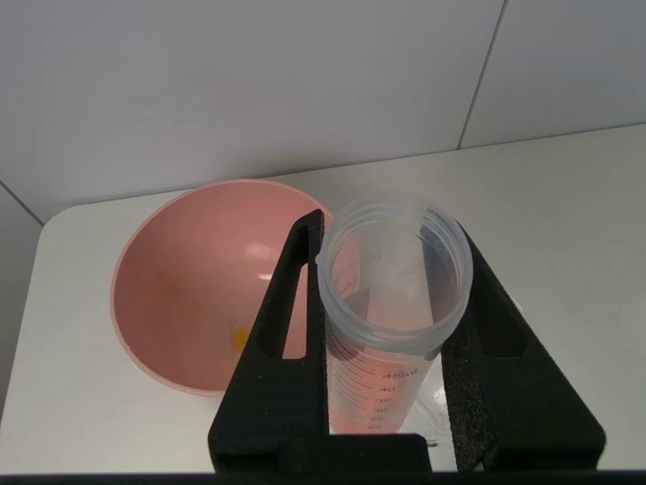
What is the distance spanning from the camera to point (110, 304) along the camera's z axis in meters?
0.265

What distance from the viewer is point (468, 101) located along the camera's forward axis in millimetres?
373

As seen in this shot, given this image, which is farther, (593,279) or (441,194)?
(441,194)

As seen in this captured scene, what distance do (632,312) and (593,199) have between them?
112 millimetres

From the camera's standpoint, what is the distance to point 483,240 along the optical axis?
1.216ft

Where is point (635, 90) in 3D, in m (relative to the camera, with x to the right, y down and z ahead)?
(0.298, -0.145, 0.396)

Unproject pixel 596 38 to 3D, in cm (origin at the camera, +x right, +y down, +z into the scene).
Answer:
(22.2, -16.5, 33.8)

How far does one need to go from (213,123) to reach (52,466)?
0.869ft

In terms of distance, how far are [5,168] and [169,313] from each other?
0.183m

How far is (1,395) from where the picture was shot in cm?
75.6

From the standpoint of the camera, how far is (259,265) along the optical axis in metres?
0.346

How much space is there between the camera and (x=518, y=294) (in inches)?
13.48

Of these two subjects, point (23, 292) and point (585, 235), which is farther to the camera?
point (23, 292)

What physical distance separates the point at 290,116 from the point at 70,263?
0.222m

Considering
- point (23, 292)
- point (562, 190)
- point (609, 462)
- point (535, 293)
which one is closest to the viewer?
point (609, 462)

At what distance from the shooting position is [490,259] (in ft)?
1.183

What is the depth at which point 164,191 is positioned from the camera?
406mm

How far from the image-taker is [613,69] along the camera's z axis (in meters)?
0.369

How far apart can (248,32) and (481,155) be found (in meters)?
0.250

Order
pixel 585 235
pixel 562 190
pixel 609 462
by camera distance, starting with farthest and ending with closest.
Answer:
pixel 562 190
pixel 585 235
pixel 609 462

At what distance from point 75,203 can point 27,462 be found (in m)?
0.210

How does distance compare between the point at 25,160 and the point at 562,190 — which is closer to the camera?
the point at 25,160

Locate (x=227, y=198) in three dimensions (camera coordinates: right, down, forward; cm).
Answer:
(-6.9, -3.2, 31.9)
